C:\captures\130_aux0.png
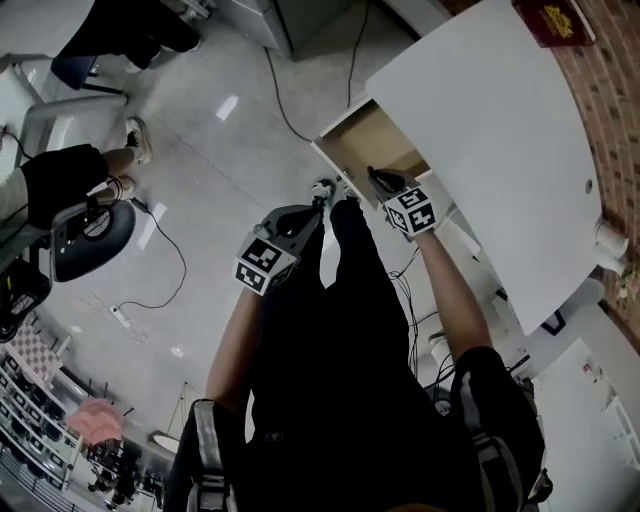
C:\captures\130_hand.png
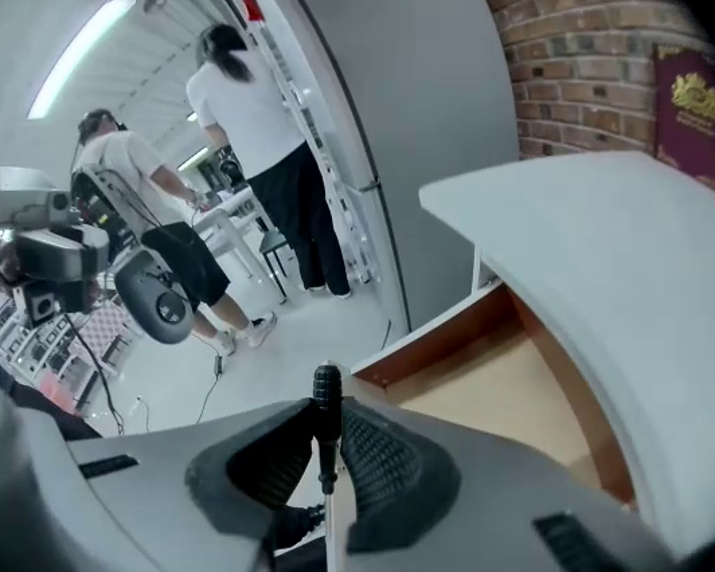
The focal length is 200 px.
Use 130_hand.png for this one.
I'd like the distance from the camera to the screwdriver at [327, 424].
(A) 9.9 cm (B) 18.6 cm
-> (A) 9.9 cm
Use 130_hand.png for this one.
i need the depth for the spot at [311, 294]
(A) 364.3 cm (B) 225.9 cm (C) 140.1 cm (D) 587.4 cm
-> (C) 140.1 cm
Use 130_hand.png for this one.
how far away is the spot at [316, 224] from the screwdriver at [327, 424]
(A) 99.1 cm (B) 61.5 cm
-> (A) 99.1 cm
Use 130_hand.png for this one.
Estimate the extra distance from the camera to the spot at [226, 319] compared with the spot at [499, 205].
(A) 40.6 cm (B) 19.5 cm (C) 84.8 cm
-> (C) 84.8 cm
